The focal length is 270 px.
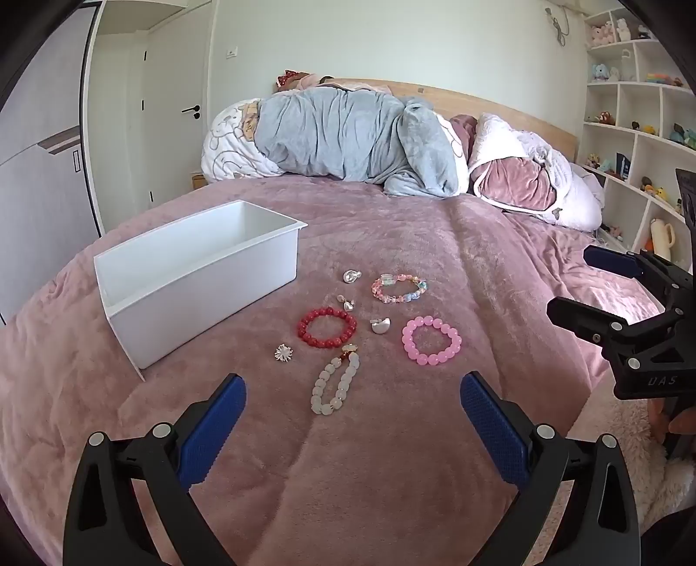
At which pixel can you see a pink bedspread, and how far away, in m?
(392, 436), 0.206 m

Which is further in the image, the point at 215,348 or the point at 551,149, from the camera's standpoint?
the point at 551,149

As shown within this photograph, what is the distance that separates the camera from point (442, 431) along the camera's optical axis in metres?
0.206

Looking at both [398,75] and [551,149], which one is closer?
[551,149]

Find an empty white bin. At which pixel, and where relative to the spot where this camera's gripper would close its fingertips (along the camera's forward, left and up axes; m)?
(196,279), offset (0.130, 0.171, 0.058)

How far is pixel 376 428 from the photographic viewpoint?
21.3 cm

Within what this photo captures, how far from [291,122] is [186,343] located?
930mm

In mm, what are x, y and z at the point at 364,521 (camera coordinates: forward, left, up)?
(146, -10, -161)

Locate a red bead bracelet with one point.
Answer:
(327,333)

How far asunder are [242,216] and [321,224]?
20.4cm

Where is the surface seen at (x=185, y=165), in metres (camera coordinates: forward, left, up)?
(1.700, 1.376, 1.117)

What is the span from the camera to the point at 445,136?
73.3 cm

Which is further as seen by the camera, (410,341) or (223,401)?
(410,341)

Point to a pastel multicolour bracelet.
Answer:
[399, 288]

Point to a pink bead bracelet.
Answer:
(431, 341)

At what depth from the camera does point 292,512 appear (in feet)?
0.509

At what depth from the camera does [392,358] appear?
279 mm

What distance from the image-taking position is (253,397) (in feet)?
0.771

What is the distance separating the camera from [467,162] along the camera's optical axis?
2.810 ft

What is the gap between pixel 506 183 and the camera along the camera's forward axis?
84.0 cm

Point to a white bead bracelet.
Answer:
[335, 383]

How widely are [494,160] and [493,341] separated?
87.0 centimetres

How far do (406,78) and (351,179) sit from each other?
0.839 meters
